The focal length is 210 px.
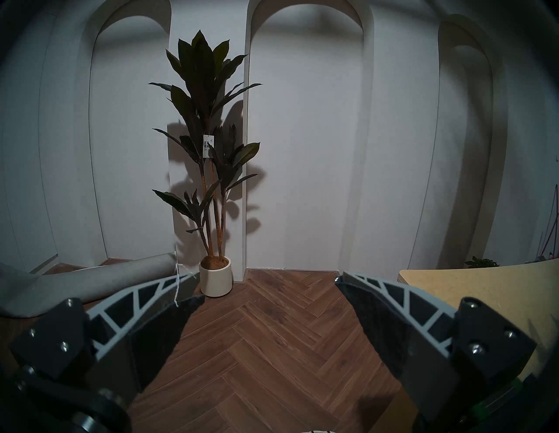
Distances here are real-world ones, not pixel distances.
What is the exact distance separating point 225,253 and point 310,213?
714 millimetres

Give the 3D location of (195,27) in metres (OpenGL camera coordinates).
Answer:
(-0.493, 1.160, -1.110)

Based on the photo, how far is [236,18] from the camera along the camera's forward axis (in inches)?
43.31

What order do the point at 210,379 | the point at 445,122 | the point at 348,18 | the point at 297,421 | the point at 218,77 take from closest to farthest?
the point at 297,421 → the point at 210,379 → the point at 218,77 → the point at 348,18 → the point at 445,122

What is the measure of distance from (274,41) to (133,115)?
1.145 meters

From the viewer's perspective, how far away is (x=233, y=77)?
1.204m

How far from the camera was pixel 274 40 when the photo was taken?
130.6cm

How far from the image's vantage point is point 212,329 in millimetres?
1131

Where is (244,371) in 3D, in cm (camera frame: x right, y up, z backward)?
(-13.9, -71.7, -89.7)

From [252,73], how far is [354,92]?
72.3 cm

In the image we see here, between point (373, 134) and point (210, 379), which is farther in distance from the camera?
point (373, 134)

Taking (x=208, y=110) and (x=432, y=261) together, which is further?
(x=432, y=261)

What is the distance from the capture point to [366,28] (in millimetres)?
1203

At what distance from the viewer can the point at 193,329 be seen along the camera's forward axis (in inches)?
43.93

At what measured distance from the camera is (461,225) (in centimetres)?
168.3

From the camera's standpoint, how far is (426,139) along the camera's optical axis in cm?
130.4

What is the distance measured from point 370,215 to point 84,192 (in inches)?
86.22

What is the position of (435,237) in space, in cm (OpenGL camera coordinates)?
(140.6, -20.1, -171.6)

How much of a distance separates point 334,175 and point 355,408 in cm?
138.0

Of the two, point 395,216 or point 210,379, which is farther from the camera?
point 395,216

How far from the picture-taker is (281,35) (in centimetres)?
129.4

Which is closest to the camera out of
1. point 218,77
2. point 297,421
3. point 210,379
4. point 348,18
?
point 297,421

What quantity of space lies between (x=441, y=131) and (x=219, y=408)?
7.246ft
